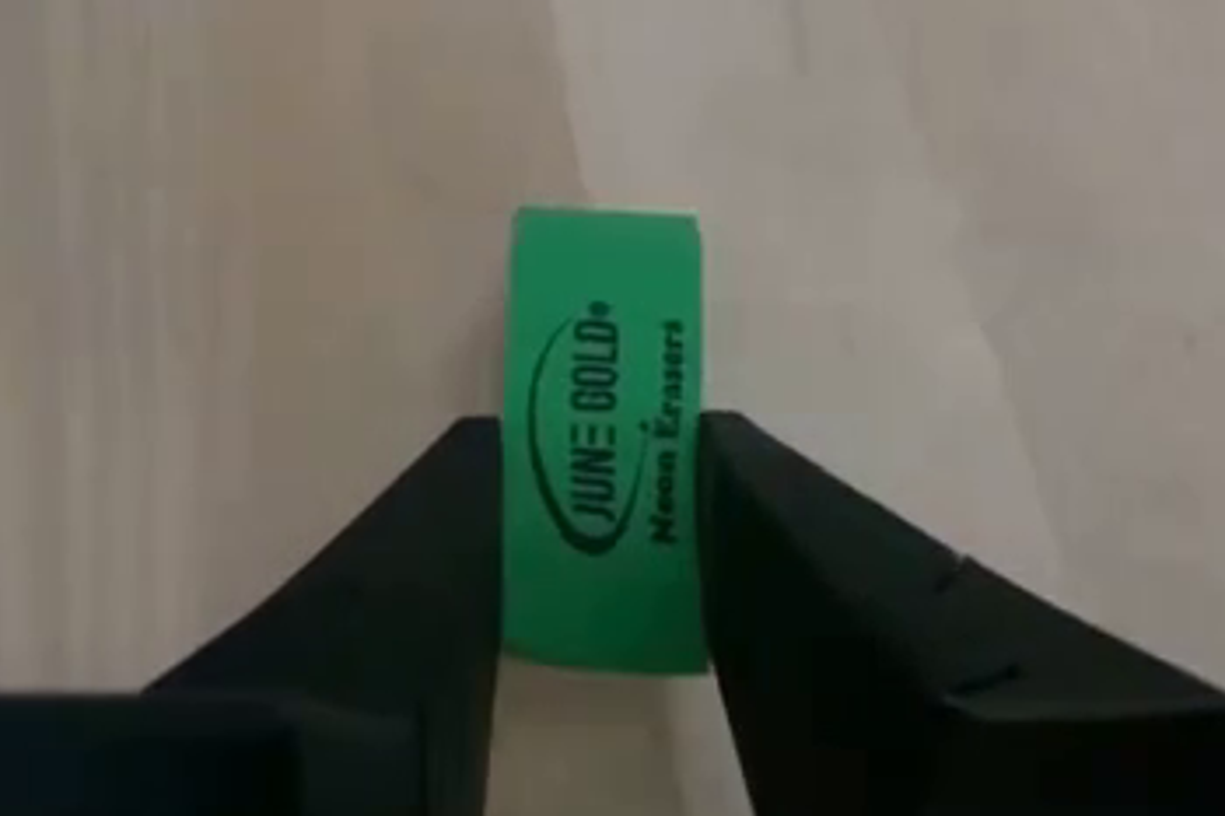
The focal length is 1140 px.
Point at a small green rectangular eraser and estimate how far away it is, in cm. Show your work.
Location: (607, 439)
Opposite edges: (603, 211), (603, 670)
Size in pixels = 670 - 211 = 459 px
Physical size: about 4.5 cm
Distance = focal length * physical size / size in pixels = 1140 * 4.5 / 459 = 11.2 cm
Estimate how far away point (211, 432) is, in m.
0.128
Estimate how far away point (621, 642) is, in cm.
9.9
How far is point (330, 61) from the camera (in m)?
0.153
